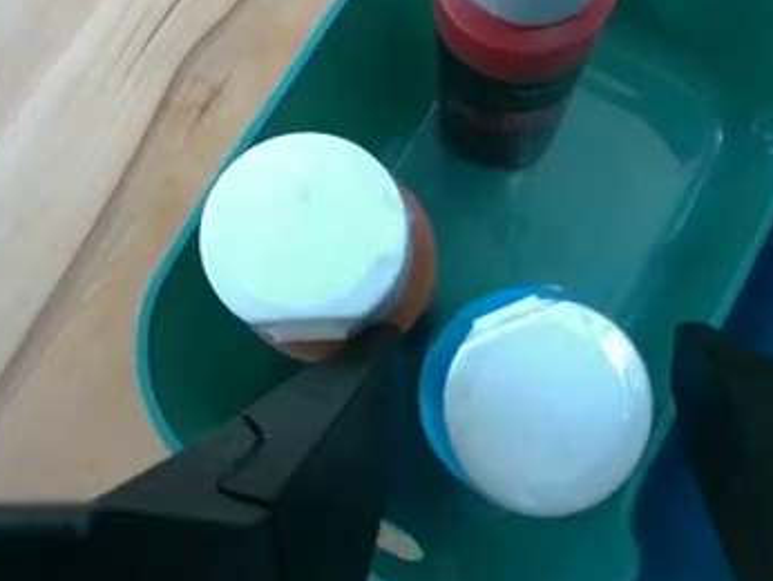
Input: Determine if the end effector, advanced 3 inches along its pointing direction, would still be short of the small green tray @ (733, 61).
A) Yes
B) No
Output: A
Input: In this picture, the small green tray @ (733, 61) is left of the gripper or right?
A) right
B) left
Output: A
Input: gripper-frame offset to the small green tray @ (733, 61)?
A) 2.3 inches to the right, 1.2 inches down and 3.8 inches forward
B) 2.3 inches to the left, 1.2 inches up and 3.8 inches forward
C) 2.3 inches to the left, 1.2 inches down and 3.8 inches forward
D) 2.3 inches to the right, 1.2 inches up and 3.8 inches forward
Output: D
